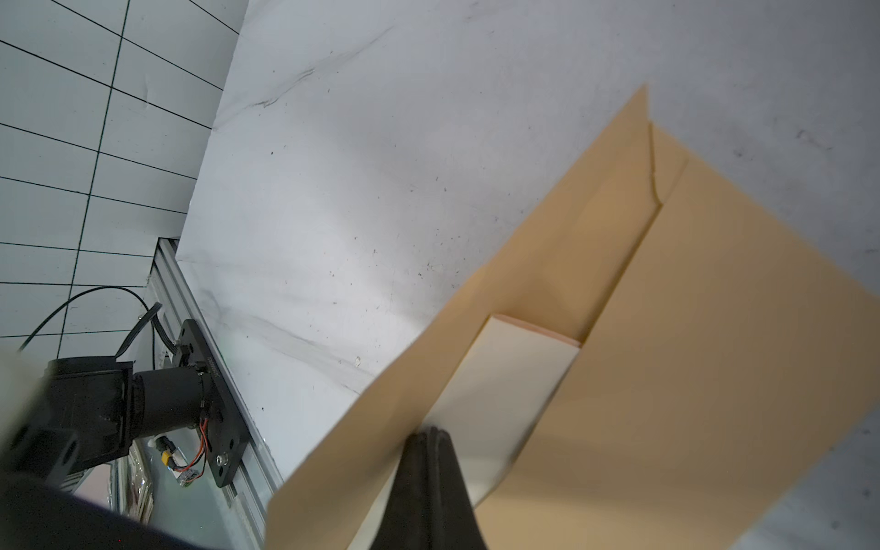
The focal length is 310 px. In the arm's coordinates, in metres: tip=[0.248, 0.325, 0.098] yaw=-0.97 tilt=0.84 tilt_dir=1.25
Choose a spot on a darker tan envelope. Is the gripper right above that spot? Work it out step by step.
Darker tan envelope: at (722, 375)
Spot straight below the gripper: (520, 402)
Gap right in the picture: about 0.080 m
Gap up in the picture: about 0.019 m
Picture right, in the arm's axes = (cos(yaw), sin(yaw)) = (cos(-0.97), sin(-0.97)) = (0.565, -0.825)
Picture up, in the arm's axes = (-sin(yaw), cos(yaw)) = (0.825, 0.565)
Move = gap right * picture right + gap up * picture up = 0.080 * (0.565, -0.825) + 0.019 * (0.825, 0.565) = (0.061, -0.055) m
Goal = tip + move = (0.248, 0.325) + (0.061, -0.055) = (0.309, 0.270) m
Distance to move = sqrt(0.061^2 + (-0.055)^2) = 0.082 m
Lined up (within 0.02 m)? 0.082 >= 0.02, so no
